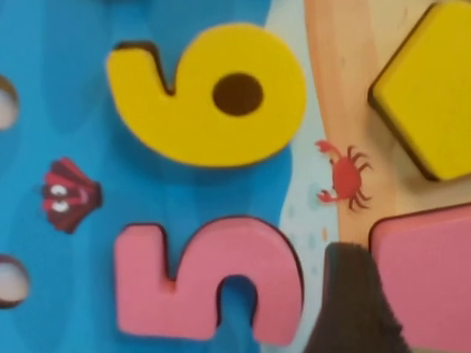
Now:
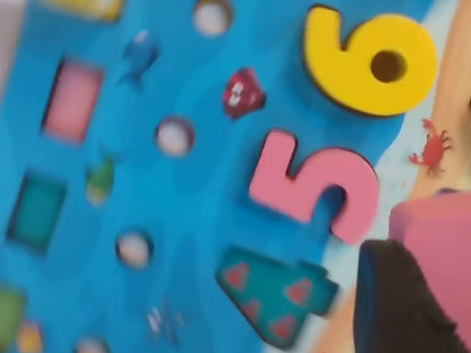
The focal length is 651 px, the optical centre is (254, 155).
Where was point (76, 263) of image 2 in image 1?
out of view
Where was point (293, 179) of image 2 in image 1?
[174, 285]
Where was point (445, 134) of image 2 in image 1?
[353, 151]
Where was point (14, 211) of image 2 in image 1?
out of view
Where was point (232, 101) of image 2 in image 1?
[57, 209]
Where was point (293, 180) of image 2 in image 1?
[174, 287]
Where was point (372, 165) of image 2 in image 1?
[274, 225]
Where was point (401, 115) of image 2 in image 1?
[286, 147]
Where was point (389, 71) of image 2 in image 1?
[244, 99]
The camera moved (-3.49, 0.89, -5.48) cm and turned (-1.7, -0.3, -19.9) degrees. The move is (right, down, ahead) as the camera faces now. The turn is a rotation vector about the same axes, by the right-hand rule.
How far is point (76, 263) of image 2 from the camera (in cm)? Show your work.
Same point in image 1: out of view, so can't triangulate
Estimated depth ≈ 20.6 cm
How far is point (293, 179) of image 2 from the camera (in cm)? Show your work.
Same point in image 1: (174, 285)
Lens distortion: small
With the camera's turn undone = (174, 285) rotated by (1.7, 0.3, 19.9) degrees = (142, 231)
Disparity in x = 142 − 293 = -151 px
Pixels from centre = 142 − 254 = -112 px
Depth = (focal length × move right − pixels from centre × move ahead) / disparity = (651 × (-3.49) − (-112) × (-5.48)) / (-151) = (-2271.99 − 613.76) / (-151) = -2885.75 / (-151) = 19.1 cm
